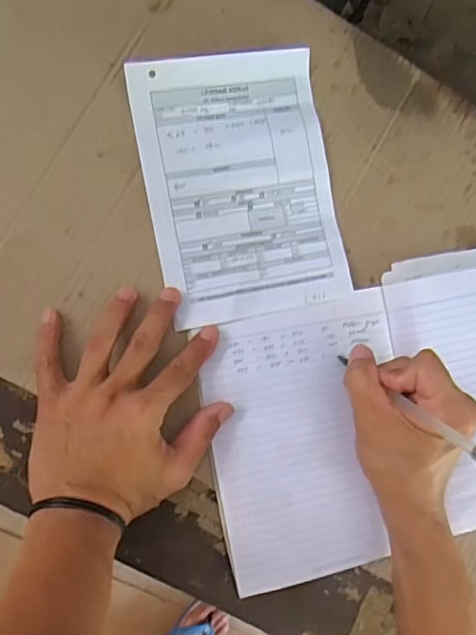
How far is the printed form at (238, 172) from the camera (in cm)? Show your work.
Endpoints: (215, 54), (262, 313)
Real span ≈ 20.8 cm
Span in pixels = √((262 - 215)² + (313 - 54)²) = 263 px
Focal length ≈ 540 px
Distance from the camera = focal length × real span / span in pixels = 540 × 20.8 / 263 = 42.7 cm
